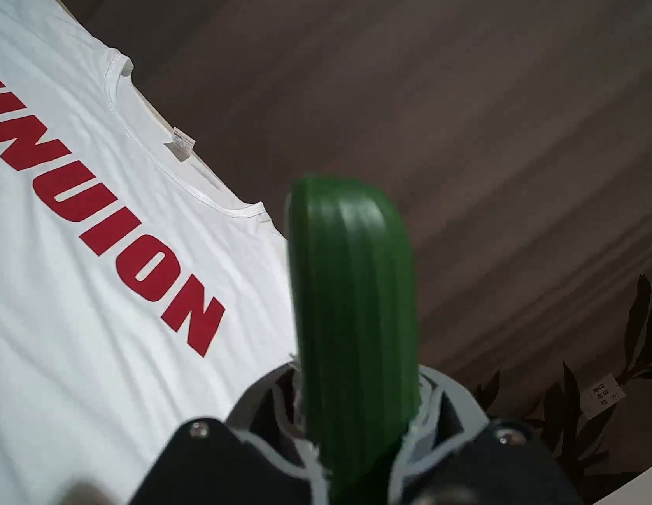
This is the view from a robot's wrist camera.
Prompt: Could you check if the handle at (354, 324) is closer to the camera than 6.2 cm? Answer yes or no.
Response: no

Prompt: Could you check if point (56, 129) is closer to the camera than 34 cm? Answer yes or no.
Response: yes

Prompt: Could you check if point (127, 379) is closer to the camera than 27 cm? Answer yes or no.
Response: yes

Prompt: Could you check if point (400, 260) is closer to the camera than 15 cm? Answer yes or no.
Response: yes

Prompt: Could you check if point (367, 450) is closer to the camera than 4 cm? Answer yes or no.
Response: no

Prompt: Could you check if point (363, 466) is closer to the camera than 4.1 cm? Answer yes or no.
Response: no

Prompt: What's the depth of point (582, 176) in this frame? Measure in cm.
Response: approximately 98.0 cm

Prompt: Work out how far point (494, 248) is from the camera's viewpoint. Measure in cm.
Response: approximately 107.3 cm

